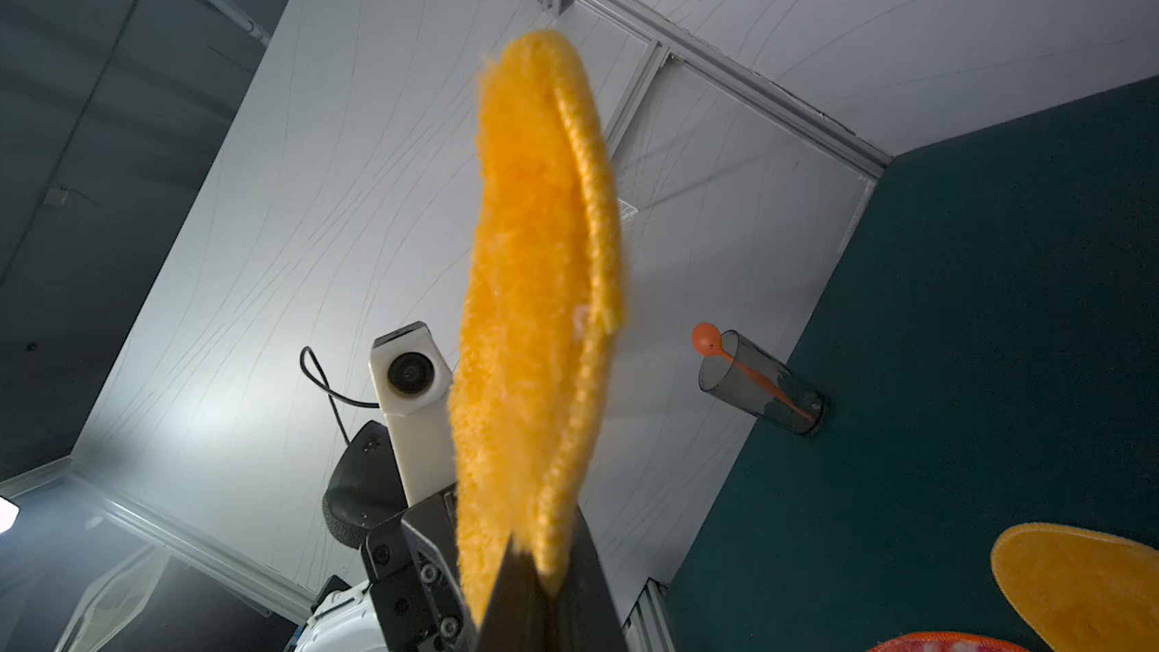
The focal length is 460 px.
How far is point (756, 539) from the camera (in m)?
0.556
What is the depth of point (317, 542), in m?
0.753
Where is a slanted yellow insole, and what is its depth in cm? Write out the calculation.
Position in the image: (549, 385)
Edge pixels: (516, 543), (567, 41)
Size in the image = sqrt((567 - 516)**2 + (543 - 41)**2) = 505 px
Actual size ~ 9.0 cm
Depth = focal length * actual size / size in the image = 460 * 9.0 / 505 = 8.2 cm
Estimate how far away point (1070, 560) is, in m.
0.295
